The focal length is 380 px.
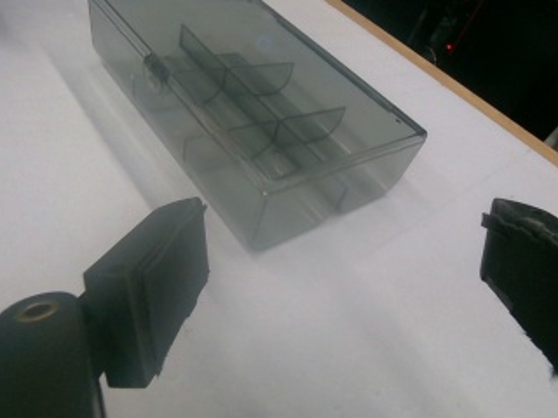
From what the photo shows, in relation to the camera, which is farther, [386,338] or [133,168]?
[133,168]

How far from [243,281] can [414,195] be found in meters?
0.142

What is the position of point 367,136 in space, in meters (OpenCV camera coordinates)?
(0.060, -0.049, 0.251)

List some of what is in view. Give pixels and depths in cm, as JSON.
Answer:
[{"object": "box", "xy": [251, 114], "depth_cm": 24.6}]

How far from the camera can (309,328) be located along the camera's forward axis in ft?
0.544

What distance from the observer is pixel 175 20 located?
272 mm

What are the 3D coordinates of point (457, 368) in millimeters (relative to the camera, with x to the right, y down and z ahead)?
(83, 74, 169)

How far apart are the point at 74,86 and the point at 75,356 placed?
0.760ft

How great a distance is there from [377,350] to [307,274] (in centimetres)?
4.8

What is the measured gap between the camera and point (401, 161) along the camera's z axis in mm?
218

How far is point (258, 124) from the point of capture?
0.241 metres

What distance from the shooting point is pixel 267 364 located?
5.92 inches

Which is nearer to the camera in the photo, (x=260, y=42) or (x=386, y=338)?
(x=386, y=338)

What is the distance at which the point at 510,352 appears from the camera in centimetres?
18.2

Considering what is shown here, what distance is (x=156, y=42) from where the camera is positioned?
0.277 metres

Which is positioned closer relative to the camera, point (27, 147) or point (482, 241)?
point (27, 147)

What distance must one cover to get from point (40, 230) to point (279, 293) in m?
0.105

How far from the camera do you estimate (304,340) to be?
16.1cm
